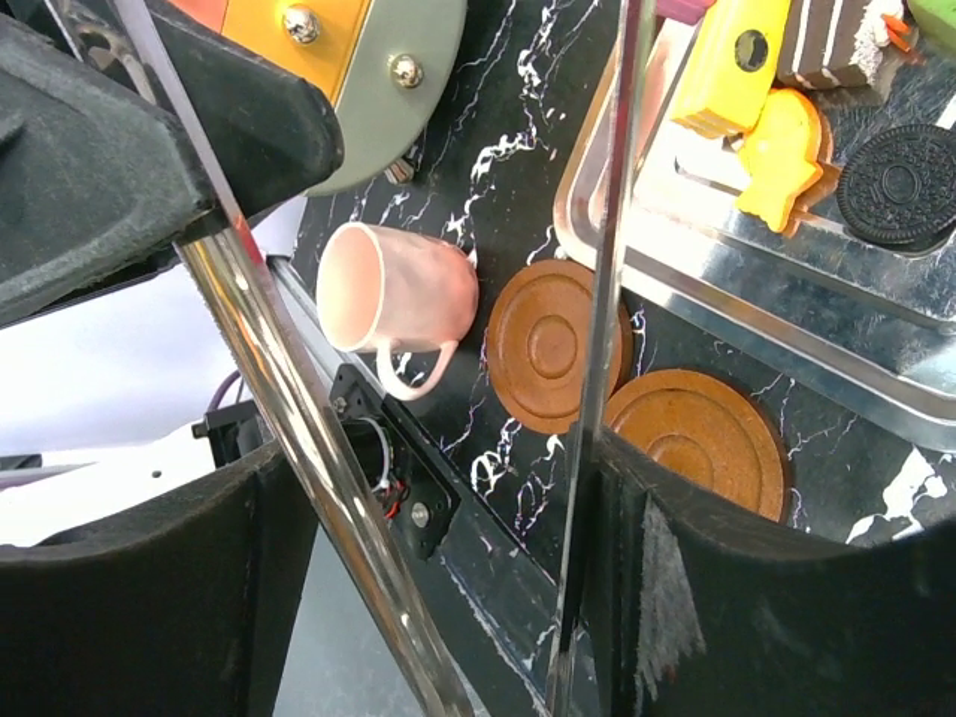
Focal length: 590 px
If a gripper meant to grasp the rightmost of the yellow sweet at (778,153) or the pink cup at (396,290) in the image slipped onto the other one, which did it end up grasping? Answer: the pink cup
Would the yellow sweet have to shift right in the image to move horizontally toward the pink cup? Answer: no
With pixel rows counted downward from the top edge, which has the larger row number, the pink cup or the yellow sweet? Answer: the pink cup
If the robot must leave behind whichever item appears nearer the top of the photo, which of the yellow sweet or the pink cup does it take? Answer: the pink cup
